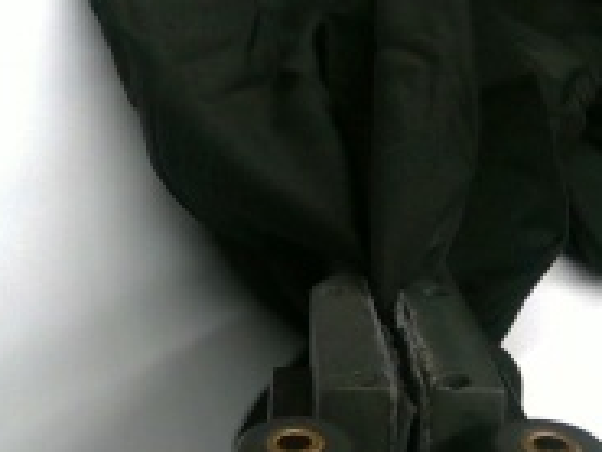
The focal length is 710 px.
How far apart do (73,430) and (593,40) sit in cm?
22.7

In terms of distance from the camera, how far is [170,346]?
17.2 centimetres

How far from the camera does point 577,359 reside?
20.3 centimetres

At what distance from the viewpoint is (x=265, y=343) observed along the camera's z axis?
0.586ft

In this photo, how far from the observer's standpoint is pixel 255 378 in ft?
0.562

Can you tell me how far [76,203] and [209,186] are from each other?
5.1 centimetres

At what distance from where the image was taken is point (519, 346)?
20.0cm

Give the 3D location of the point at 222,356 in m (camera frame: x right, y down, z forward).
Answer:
(-0.019, 0.032, 0.173)

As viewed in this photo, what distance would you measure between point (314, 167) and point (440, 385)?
69 millimetres

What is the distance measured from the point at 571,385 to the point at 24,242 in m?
0.154

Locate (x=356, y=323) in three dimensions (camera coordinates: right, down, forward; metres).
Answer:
(0.008, 0.013, 0.096)

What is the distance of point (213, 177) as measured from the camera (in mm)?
156

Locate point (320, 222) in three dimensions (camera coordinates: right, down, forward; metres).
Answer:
(0.004, 0.000, 0.127)

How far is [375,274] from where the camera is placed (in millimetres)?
112

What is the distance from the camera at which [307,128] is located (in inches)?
5.85

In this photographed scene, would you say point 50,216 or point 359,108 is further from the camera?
point 50,216

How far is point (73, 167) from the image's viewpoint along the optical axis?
200 mm

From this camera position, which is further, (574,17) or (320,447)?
(574,17)

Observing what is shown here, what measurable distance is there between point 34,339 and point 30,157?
0.193 ft

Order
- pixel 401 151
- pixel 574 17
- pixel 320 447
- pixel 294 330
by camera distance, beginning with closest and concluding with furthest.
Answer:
pixel 320 447 < pixel 401 151 < pixel 294 330 < pixel 574 17

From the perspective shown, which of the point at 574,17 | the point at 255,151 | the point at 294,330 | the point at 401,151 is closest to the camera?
the point at 401,151

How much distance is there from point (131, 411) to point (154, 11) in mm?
119
